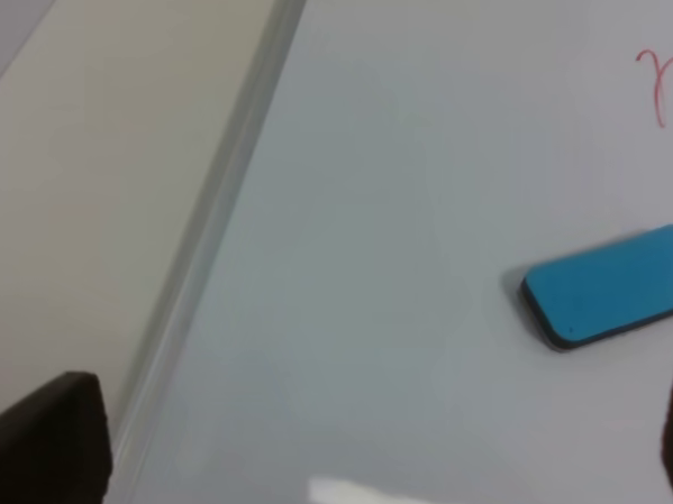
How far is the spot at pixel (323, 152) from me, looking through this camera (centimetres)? 46.1 cm
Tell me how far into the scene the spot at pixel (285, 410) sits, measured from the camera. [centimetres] 36.4 cm
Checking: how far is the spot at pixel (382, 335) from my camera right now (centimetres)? 39.2 cm
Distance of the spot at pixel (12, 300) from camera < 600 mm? Yes
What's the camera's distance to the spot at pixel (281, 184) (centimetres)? 44.8 cm
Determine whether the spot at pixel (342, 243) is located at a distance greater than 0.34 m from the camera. Yes
